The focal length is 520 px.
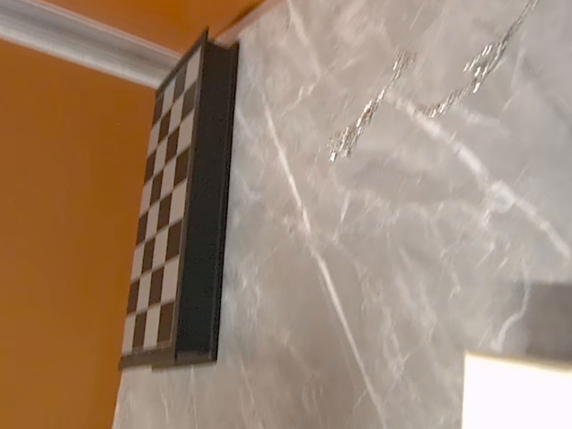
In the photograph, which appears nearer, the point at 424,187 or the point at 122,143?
the point at 424,187

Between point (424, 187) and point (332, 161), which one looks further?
point (332, 161)

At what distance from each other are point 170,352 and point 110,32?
452 millimetres

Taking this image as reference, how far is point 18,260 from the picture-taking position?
0.698 m

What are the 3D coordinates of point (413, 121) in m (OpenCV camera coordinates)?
(0.079, -0.054, 0.306)

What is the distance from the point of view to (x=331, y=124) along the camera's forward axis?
1.256 ft

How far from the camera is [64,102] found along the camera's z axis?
2.392 ft

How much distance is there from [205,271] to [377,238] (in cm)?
21.9

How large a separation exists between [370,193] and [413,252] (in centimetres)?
5.6

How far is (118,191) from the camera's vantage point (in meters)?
0.758

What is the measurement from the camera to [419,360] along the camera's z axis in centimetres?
27.3

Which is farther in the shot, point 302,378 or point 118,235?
point 118,235

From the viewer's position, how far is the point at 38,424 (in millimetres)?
702

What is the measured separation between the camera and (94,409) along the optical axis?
73.2cm

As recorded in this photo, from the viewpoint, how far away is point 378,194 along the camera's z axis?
323 mm

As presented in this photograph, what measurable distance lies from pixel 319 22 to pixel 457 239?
24.0 cm

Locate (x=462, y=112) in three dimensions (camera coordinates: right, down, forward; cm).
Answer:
(9.9, -5.3, 27.3)

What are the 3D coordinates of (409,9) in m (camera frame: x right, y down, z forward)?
(0.083, -0.128, 0.327)

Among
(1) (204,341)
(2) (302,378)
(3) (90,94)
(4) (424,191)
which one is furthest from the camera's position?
(3) (90,94)

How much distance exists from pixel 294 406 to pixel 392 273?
12.2cm

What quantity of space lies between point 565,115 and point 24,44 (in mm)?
693

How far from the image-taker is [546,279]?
0.216 meters

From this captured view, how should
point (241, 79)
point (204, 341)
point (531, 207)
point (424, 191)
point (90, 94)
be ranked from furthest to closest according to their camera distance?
point (90, 94)
point (241, 79)
point (204, 341)
point (424, 191)
point (531, 207)
